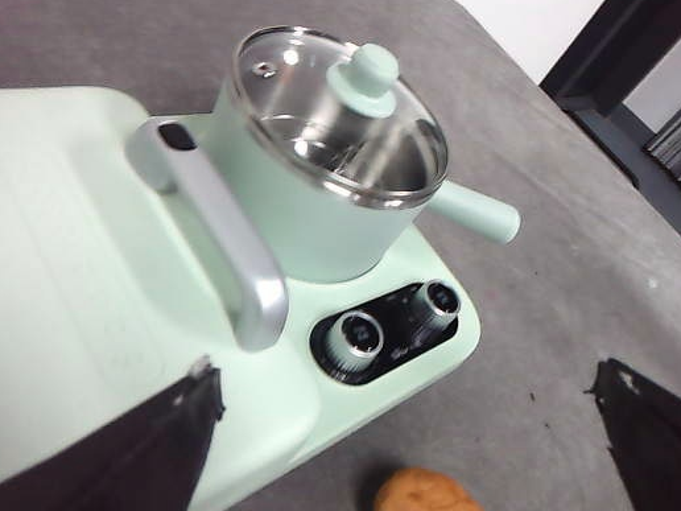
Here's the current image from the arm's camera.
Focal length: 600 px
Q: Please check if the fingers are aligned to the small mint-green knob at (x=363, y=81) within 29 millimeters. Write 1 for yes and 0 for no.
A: 0
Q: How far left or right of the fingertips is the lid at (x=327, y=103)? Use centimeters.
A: Left 5.4 centimeters
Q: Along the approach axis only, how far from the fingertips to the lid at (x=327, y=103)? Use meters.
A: About 0.289 meters
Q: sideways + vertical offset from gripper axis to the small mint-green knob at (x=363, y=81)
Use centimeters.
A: Left 3.0 centimeters / up 3.1 centimeters
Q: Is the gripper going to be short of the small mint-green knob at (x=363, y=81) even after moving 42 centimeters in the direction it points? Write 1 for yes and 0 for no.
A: 0
